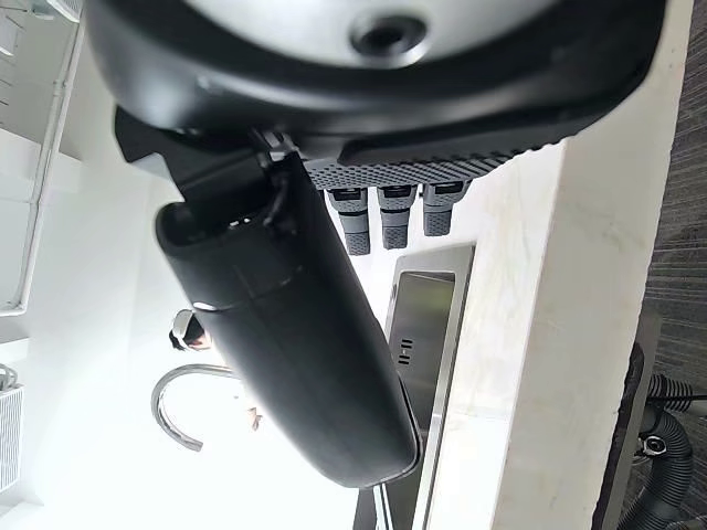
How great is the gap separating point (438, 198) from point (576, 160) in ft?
0.30

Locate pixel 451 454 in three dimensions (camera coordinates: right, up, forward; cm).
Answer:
(7.0, -12.8, 23.7)

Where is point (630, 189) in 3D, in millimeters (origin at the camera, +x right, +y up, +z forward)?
(142, 44, 170)

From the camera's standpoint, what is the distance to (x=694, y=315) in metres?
0.81

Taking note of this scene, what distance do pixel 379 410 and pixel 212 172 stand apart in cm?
6.0

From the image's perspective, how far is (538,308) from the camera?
6.75 inches

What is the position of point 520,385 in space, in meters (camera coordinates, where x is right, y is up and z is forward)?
(0.087, -0.058, 0.172)

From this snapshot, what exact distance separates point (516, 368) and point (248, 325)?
16.0 centimetres

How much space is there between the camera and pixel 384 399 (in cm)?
7.6

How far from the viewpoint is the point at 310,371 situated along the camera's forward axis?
0.221ft

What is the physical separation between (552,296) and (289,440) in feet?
0.50

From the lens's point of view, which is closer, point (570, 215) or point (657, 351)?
point (570, 215)

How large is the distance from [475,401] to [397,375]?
0.521 ft

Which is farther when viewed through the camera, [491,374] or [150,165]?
[491,374]

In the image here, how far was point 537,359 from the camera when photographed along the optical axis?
0.17 metres

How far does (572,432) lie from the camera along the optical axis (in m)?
0.17

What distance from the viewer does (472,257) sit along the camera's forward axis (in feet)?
0.85

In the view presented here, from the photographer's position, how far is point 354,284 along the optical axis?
0.231ft

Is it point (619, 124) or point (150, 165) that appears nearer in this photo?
point (150, 165)

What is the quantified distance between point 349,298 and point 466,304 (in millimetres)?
210

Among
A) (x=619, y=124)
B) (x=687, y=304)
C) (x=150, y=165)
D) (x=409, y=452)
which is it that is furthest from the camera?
(x=687, y=304)

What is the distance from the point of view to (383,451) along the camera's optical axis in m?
0.08

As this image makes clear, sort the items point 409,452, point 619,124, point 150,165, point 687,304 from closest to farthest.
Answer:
point 150,165, point 409,452, point 619,124, point 687,304
